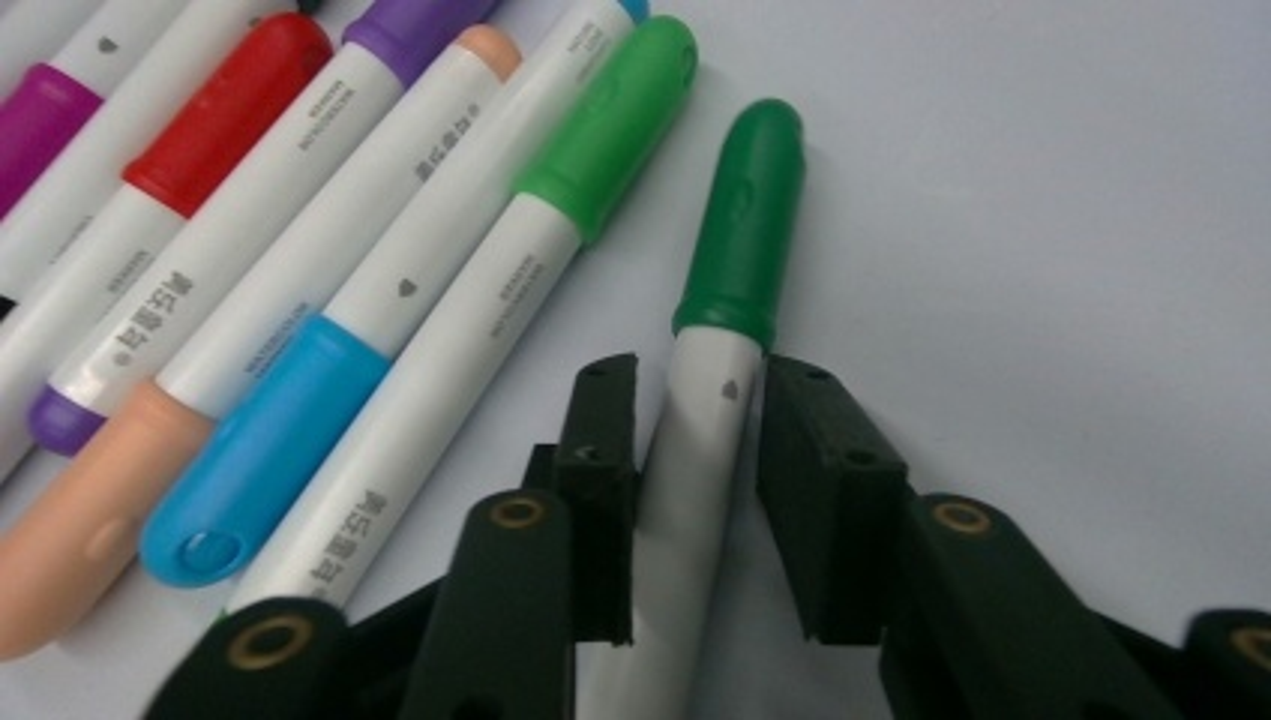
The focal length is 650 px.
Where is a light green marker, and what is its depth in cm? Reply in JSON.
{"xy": [601, 136], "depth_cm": 11.8}
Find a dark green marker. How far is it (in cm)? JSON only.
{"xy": [741, 211], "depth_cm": 10.1}
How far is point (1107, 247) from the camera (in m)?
0.121
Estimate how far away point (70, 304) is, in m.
0.115
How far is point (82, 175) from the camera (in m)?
0.123
